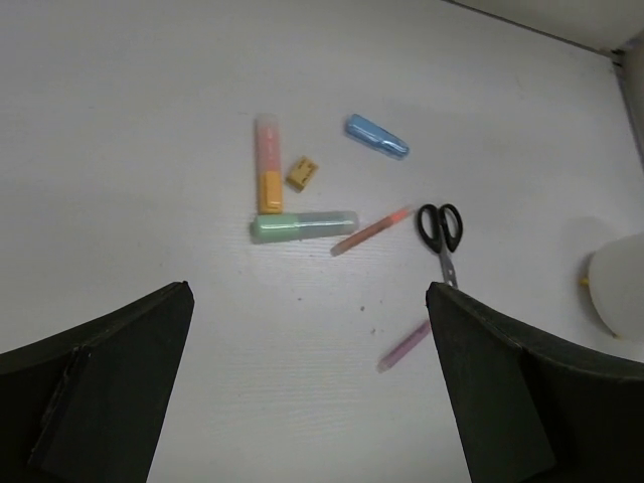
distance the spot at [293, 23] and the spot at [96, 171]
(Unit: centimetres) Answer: 30.5 centimeters
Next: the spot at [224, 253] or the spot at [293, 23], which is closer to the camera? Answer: the spot at [224, 253]
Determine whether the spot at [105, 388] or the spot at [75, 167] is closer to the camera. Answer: the spot at [105, 388]
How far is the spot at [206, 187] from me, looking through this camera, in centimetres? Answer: 39.8 centimeters
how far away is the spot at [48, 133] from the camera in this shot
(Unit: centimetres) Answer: 35.9 centimeters
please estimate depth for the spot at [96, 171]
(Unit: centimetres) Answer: 36.5 centimeters
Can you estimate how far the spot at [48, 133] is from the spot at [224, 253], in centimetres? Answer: 19.4 centimeters
